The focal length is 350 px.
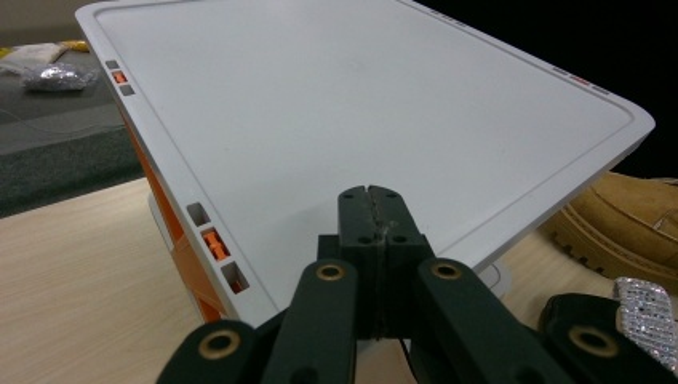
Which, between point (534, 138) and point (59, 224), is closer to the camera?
point (534, 138)

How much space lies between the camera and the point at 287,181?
0.419 feet

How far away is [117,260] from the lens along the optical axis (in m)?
0.281

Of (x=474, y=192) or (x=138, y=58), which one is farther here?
(x=138, y=58)

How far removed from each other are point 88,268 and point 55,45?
6.405 feet

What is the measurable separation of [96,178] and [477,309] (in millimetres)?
1372

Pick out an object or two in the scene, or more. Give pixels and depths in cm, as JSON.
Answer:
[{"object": "white lid", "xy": [360, 103], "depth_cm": 17.2}]

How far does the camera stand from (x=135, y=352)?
0.766 ft

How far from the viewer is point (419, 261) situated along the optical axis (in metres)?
0.077

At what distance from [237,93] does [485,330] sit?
148mm

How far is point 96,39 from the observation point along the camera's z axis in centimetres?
18.0

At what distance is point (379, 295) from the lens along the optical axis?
80 millimetres

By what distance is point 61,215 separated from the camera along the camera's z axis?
0.304m

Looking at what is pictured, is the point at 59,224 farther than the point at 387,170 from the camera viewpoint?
Yes

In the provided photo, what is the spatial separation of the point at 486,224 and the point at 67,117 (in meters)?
1.696

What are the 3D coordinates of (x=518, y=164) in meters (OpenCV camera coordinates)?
(0.079, -0.012, 0.150)

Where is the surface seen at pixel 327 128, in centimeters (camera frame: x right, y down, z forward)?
(-0.5, -2.8, 15.4)

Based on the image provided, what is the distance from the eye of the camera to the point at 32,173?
113.1 centimetres
